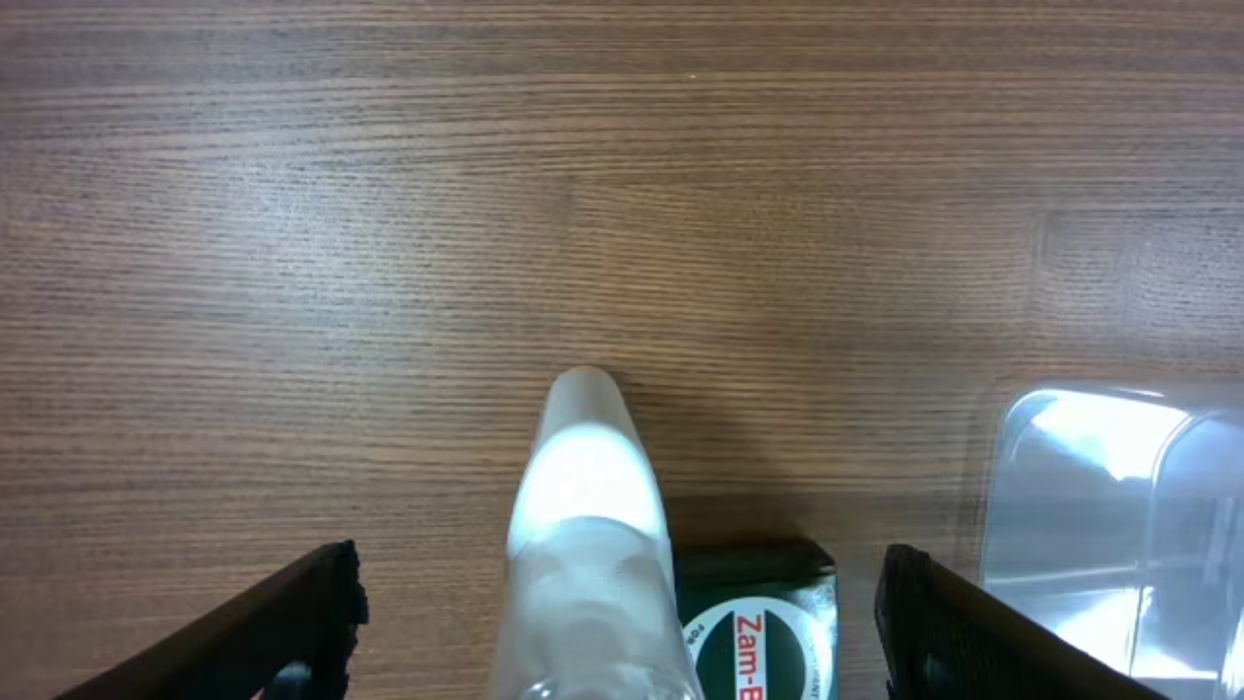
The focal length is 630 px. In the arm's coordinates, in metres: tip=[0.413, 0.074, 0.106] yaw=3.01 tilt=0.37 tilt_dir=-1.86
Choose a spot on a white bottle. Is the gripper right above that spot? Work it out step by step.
White bottle: at (589, 644)
Going straight down, the gripper lands at: (618, 574)
Offset right in the picture ≈ -0.004 m
Offset up in the picture ≈ -0.005 m
Picture right, in the arm's axes = (cos(yaw), sin(yaw)) = (cos(3.01), sin(3.01)) = (-0.991, 0.131)
Picture up, in the arm's axes = (-sin(yaw), cos(yaw)) = (-0.131, -0.991)
Move = offset right · picture right + offset up · picture up = -0.004 · (-0.991, 0.131) + (-0.005) · (-0.131, -0.991) = (0.005, 0.004) m
Goal = tip + move = (0.413, 0.074) + (0.005, 0.004) = (0.418, 0.078) m
Length of the move = √(0.005² + 0.004²) = 0.006 m
Lined up (within 0.02 m)? 0.006 < 0.02, so yes
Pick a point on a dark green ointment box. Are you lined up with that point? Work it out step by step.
Dark green ointment box: at (759, 590)
Going straight down, the gripper lands at: (618, 574)
Offset right in the picture ≈ 0.049 m
Offset up in the picture ≈ -0.049 m
Picture right, in the arm's axes = (cos(yaw), sin(yaw)) = (cos(3.01), sin(3.01)) = (-0.991, 0.131)
Picture up, in the arm's axes = (-sin(yaw), cos(yaw)) = (-0.131, -0.991)
Move = offset right · picture right + offset up · picture up = 0.049 · (-0.991, 0.131) + (-0.049) · (-0.131, -0.991) = (-0.042, 0.055) m
Goal = tip + move = (0.413, 0.074) + (-0.042, 0.055) = (0.371, 0.129) m
Length of the move = √((-0.042)² + 0.055²) = 0.069 m
Lined up (within 0.02 m)? 0.069 ≥ 0.02, so no
